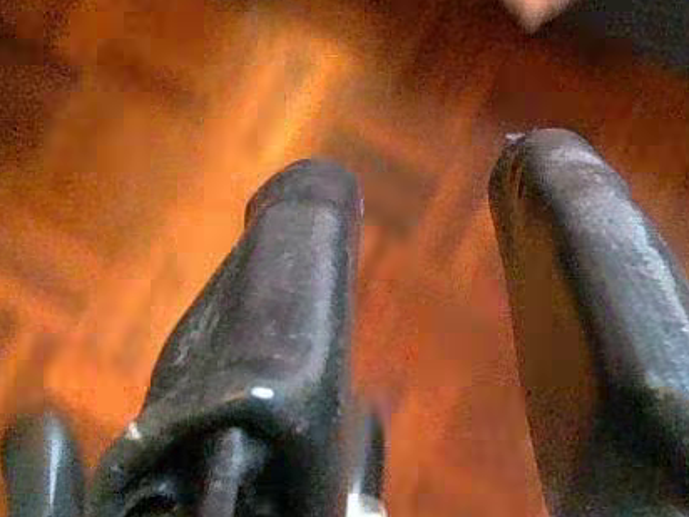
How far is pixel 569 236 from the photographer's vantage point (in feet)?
0.219

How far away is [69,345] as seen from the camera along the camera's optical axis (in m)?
0.708

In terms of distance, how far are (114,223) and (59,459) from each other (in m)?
0.237

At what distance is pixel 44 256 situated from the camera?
2.359 feet

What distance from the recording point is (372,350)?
696mm

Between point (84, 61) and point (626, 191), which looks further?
point (84, 61)

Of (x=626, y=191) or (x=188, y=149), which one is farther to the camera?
(x=188, y=149)

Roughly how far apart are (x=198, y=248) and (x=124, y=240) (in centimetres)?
7.6

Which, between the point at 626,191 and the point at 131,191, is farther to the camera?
the point at 131,191

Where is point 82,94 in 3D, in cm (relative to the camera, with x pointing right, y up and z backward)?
(-28.0, 17.6, -74.8)

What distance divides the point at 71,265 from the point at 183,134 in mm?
175

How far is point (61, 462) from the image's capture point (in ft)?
2.236

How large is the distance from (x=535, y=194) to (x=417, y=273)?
62.8cm

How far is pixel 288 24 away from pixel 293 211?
0.707 meters

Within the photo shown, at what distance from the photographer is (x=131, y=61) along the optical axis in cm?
74.7

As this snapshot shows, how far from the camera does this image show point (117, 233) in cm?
71.7

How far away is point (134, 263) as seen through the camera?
713 mm

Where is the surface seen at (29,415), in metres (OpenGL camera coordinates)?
(-0.312, -0.156, -0.703)

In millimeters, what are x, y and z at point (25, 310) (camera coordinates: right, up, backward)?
(-321, -52, -714)

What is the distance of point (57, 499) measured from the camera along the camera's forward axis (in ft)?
2.197

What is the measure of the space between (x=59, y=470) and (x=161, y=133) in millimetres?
350
